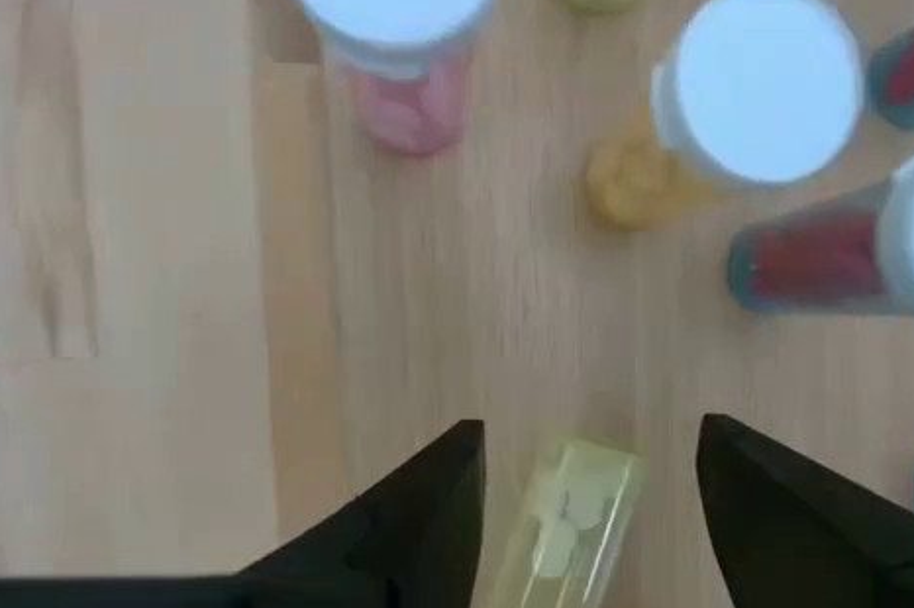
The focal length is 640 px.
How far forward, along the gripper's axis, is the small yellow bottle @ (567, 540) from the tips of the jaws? About 2 cm, forward only.
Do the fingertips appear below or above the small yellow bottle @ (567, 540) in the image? The fingertips appear above the small yellow bottle @ (567, 540) in the image.
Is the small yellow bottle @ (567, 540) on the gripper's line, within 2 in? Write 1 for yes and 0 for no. 1
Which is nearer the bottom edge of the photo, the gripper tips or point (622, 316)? The gripper tips are nearer the bottom of the photo than point (622, 316).
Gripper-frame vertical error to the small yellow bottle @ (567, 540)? Move 4 cm down.
